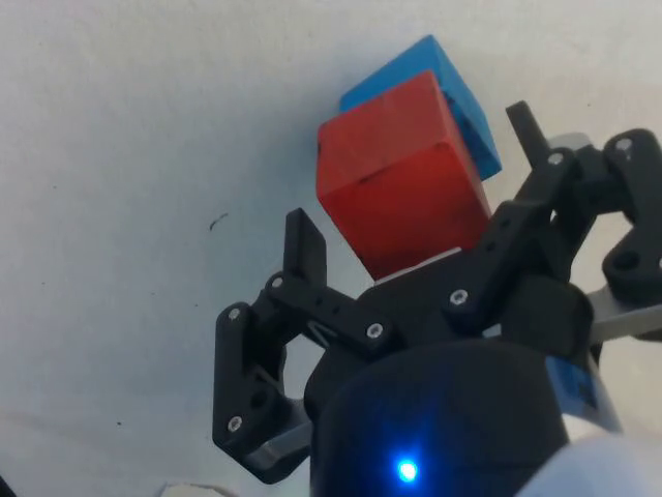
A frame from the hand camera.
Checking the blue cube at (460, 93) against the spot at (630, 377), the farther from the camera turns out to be the spot at (630, 377).
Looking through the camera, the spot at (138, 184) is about 332 millimeters away.
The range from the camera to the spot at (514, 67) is 288 millimeters.
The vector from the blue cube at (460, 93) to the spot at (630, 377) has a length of 269 millimeters.
